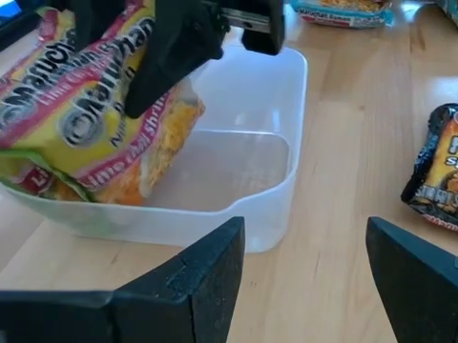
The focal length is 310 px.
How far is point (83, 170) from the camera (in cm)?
17.9
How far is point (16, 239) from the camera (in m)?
0.230
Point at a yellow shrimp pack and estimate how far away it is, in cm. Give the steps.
Location: (108, 151)
Opposite edges: (63, 66), (156, 181)
Apparent size = √((156 − 63)² + (181 − 66)²) = 148 px
True size ≈ 9.3 cm
Distance = focal length × true size / apparent size = 310 × 9.3 / 148 = 19.5 cm
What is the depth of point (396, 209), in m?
0.237
